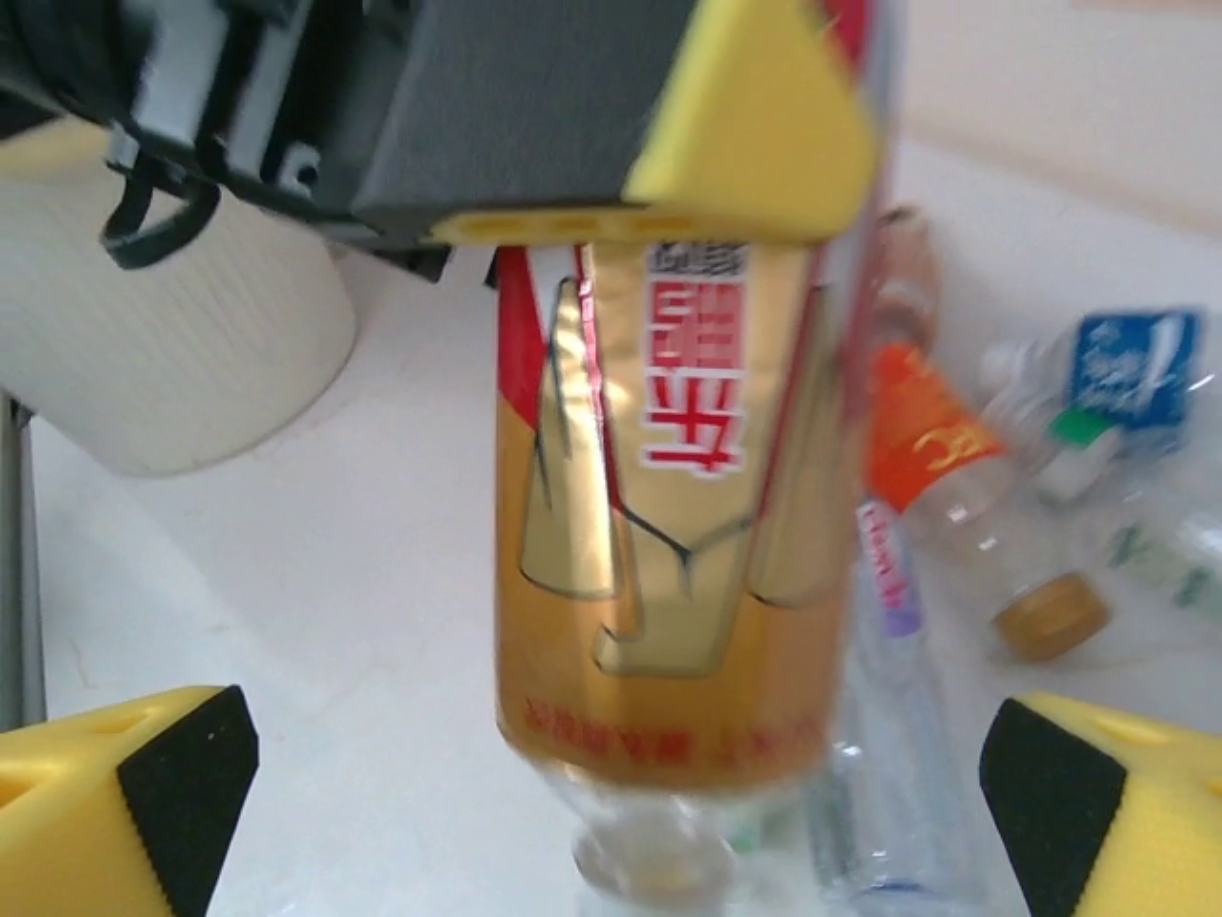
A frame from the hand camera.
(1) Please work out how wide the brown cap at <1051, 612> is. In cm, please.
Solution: Approx. 3.7 centimetres
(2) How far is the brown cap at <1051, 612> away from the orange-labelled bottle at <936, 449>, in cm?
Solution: Approx. 7.7 centimetres
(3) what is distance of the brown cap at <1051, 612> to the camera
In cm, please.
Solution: Approx. 28.1 centimetres
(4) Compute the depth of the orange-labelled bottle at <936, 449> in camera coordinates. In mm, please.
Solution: Approx. 318 millimetres
